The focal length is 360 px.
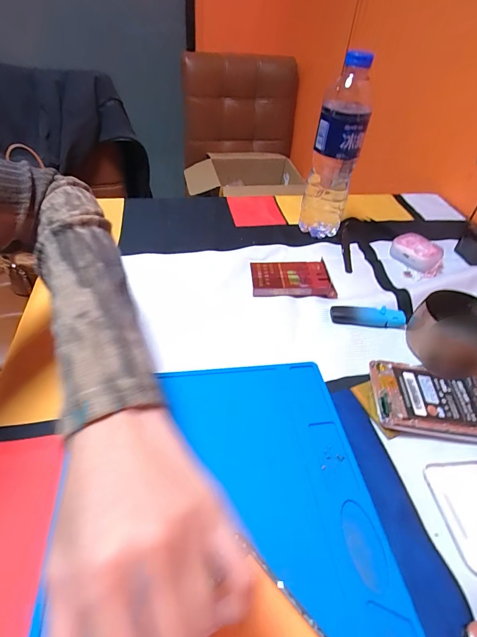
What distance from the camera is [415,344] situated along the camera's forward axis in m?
0.402

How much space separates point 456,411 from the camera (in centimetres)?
32.4

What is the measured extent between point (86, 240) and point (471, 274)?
1.597 feet

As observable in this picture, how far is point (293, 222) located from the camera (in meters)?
0.586

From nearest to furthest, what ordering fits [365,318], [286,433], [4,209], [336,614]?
[336,614] < [4,209] < [286,433] < [365,318]

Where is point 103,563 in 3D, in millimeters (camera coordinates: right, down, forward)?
(-46, 84, 123)

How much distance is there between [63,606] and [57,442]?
0.171 m

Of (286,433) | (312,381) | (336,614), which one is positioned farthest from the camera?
(312,381)

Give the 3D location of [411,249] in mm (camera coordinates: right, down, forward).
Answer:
(245, -98, 507)

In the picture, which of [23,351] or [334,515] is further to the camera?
[23,351]

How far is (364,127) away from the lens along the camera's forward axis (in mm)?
444

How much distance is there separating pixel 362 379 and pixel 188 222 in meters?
0.385

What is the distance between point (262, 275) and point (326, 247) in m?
0.139

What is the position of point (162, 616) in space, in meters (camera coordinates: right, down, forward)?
(-0.027, 0.105, 0.127)

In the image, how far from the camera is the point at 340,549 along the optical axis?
24.9 centimetres

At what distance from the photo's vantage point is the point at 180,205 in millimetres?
605

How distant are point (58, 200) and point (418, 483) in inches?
14.39

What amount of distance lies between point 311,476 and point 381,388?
4.22 inches

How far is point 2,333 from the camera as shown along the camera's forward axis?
76.1cm

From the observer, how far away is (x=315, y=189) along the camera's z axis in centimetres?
52.0

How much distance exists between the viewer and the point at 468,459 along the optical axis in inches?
11.80

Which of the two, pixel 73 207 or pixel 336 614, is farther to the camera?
pixel 73 207
